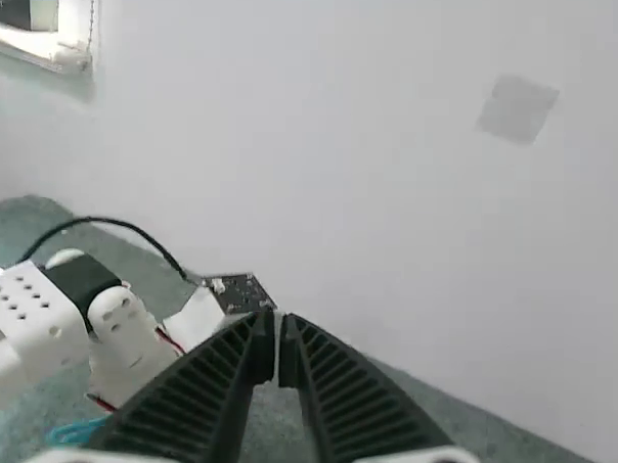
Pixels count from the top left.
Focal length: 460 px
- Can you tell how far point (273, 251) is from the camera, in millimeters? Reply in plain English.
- The camera sees point (273, 251) at a depth of 634 millimeters.
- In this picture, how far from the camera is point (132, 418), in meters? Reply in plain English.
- The estimated depth of point (132, 418) from the camera is 0.084 meters.
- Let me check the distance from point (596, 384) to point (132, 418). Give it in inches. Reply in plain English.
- Straight-line distance, point (596, 384) to point (132, 418): 23.1 inches.
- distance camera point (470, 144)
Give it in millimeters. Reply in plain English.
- The camera sees point (470, 144) at a depth of 478 millimeters.
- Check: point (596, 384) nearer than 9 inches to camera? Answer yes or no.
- no
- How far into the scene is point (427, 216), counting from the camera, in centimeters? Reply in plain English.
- The distance between the lens and point (427, 216) is 52.7 centimeters.
